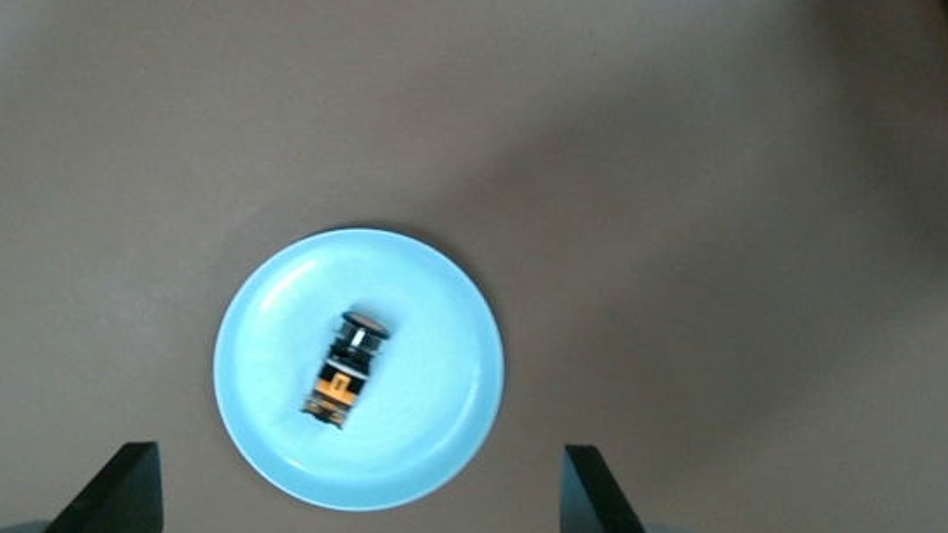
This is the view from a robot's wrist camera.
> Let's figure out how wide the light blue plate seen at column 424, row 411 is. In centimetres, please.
It measures about 18.5cm.
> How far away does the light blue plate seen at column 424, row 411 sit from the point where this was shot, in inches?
The camera is 17.7in from the light blue plate seen at column 424, row 411.
